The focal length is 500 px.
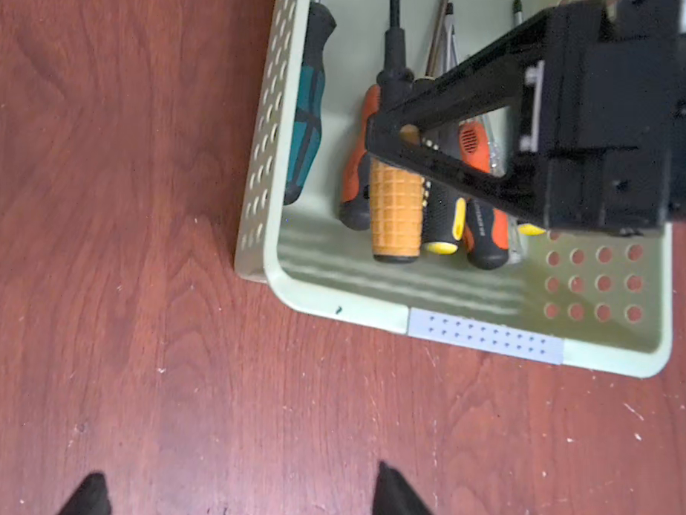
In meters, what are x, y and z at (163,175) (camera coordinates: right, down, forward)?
(-0.097, -0.041, 0.254)

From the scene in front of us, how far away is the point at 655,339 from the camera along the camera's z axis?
28.2 cm

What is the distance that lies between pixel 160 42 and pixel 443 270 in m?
0.21

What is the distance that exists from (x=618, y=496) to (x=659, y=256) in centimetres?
16.4

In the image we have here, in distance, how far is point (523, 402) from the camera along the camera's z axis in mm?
346

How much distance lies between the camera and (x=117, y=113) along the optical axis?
0.24 m

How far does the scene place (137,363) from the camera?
0.24 meters

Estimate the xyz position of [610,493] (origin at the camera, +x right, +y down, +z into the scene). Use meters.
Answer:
(0.162, 0.135, 0.370)

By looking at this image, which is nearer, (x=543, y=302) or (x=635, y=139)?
(x=635, y=139)

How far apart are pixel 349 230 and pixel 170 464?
0.15m

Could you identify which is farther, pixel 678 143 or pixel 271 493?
pixel 271 493

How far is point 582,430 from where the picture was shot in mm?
365

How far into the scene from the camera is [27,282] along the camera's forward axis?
0.22 meters

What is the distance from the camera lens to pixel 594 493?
1.196 feet

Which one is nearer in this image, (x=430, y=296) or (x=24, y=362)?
(x=24, y=362)

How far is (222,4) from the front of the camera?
0.896 ft

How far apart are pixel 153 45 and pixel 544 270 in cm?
26.8

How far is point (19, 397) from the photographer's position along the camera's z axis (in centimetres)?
21.9

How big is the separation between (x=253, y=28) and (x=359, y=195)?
112 millimetres

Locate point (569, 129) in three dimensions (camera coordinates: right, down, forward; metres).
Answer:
(0.067, -0.037, 0.165)

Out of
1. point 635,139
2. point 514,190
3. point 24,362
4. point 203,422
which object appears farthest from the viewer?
point 203,422

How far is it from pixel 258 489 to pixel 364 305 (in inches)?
4.88

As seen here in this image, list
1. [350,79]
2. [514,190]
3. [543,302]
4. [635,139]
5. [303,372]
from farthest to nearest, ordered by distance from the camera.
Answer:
[543,302] > [350,79] > [303,372] > [514,190] > [635,139]
